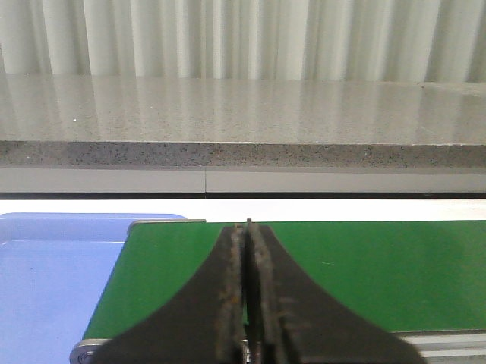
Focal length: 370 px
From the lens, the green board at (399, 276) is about 31.8 centimeters away.
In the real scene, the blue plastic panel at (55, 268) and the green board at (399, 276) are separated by 35.9 centimeters, point to point.
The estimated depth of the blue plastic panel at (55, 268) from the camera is 42.3 centimeters.
